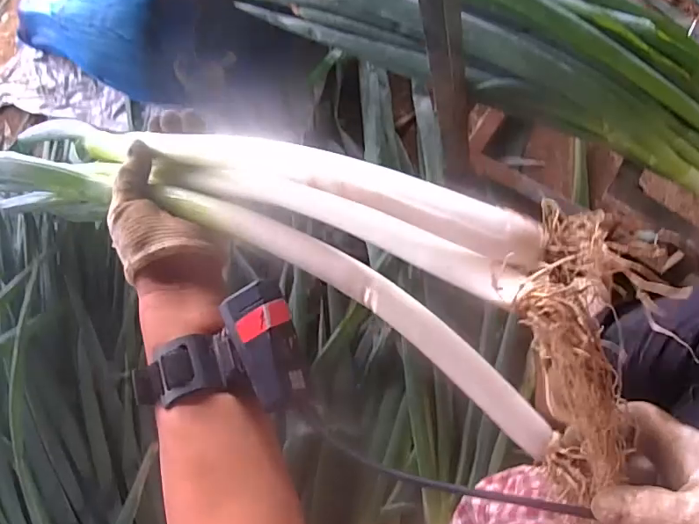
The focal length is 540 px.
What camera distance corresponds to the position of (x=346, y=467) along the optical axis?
0.648 metres

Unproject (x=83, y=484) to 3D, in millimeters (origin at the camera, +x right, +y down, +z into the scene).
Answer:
(-323, 247, 550)

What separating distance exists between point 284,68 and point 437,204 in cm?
60.9

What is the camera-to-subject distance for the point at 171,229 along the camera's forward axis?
0.328m

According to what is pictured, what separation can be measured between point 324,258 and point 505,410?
0.409 ft

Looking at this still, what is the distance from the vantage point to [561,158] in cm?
72.1

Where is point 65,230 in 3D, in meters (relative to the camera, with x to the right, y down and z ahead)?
(-0.371, -0.056, 0.645)

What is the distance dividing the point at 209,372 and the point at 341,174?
129mm

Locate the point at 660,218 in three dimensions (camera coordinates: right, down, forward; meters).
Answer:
(0.310, -0.057, 0.484)

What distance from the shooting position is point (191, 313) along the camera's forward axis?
30.6 cm

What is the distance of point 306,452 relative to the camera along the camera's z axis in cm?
62.6

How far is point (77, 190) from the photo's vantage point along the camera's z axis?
0.392 meters

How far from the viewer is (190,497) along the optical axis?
251mm

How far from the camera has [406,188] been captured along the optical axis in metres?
0.243

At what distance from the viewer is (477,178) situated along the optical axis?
70.0 centimetres
